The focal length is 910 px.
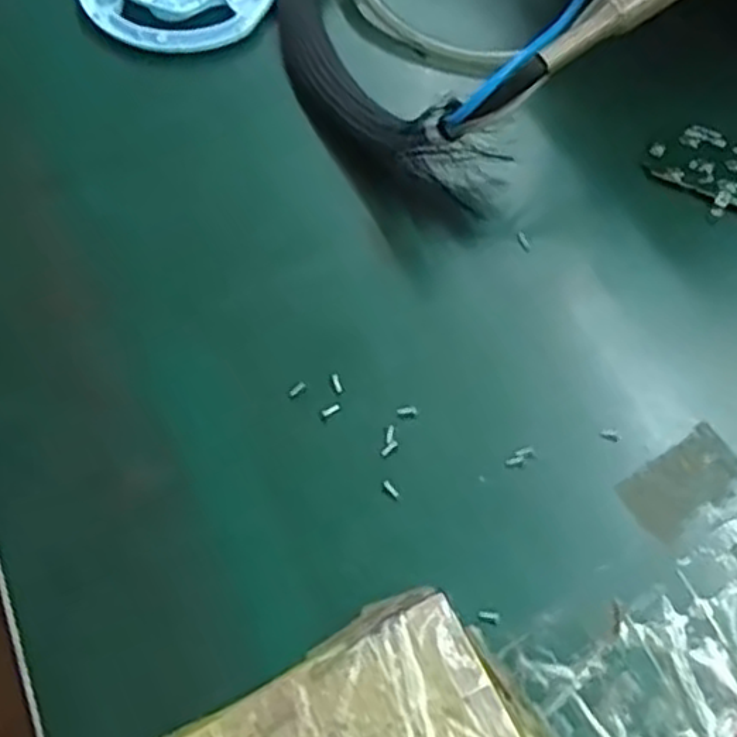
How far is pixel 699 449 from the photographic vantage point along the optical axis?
32.4cm

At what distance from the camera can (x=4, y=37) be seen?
0.440 metres

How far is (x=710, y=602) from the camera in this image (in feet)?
0.984

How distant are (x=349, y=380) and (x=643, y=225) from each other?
14.0 cm

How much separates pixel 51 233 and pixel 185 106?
0.267 feet

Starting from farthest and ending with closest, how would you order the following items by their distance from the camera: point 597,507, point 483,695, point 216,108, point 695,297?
point 216,108 > point 695,297 > point 597,507 > point 483,695

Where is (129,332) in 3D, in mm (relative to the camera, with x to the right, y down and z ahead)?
(-91, -15, 363)

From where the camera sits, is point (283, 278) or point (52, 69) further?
point (52, 69)

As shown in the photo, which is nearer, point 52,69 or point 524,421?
point 524,421

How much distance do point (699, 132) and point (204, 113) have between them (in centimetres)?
22.0

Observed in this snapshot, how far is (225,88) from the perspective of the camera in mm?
416

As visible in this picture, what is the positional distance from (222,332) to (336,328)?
4.4 centimetres

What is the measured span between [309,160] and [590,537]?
0.191 m

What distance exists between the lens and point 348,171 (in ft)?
1.258

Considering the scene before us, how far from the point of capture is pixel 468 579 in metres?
0.312

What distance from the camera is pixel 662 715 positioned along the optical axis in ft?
0.943

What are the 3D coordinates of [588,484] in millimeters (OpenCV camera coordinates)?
(79, 42, 323)

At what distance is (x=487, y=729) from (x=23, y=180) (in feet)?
0.963

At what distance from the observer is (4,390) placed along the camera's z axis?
359 mm

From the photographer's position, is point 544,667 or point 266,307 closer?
point 544,667

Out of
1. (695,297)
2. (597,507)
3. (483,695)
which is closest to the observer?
(483,695)

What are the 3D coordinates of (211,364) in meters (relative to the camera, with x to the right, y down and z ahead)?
(-0.059, -0.002, 0.354)

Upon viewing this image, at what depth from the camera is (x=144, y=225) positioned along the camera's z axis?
1.269 feet
